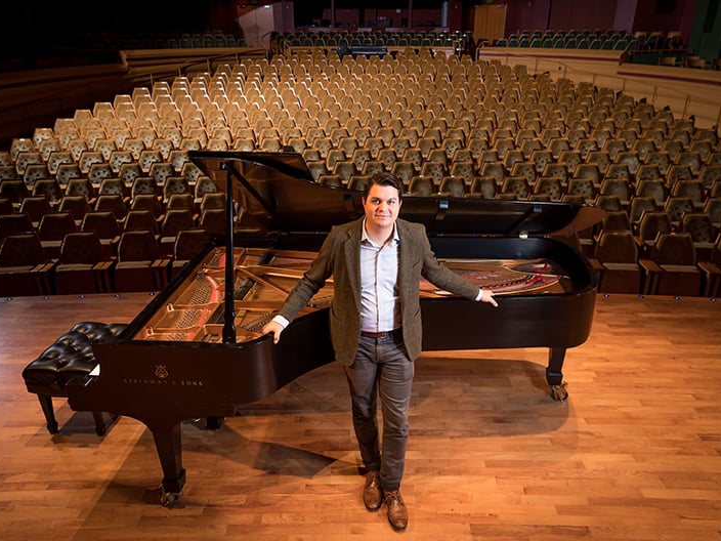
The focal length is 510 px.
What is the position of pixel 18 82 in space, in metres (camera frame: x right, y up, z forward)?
(-4.97, 2.74, 7.61)

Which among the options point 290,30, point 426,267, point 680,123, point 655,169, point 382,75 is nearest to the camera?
point 426,267

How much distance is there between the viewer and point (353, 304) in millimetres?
1647

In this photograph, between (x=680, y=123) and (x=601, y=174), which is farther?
(x=680, y=123)

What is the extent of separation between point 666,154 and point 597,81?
6.18m

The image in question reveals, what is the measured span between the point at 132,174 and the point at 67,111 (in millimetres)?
4422

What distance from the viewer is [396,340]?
1.69m

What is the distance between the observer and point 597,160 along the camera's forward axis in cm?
541

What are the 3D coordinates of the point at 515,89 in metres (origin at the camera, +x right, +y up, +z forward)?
(2.71, 3.16, 8.86)

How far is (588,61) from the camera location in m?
11.0

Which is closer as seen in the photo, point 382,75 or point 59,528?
point 59,528

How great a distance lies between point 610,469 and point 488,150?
14.1ft

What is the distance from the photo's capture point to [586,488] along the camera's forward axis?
202cm

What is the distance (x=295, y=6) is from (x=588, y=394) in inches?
761

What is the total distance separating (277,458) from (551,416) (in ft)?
4.23

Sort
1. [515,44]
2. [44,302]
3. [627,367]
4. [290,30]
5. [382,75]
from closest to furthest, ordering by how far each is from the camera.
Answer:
[627,367] → [44,302] → [382,75] → [515,44] → [290,30]

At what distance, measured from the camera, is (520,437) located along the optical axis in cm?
229

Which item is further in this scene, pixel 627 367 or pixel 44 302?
pixel 44 302

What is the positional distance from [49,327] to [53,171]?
2.90 meters

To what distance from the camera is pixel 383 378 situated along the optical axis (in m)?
1.73

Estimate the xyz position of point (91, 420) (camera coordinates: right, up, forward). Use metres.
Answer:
(-1.26, -0.70, 2.43)

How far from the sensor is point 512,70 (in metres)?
12.2

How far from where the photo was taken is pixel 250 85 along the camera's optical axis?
9.11 m
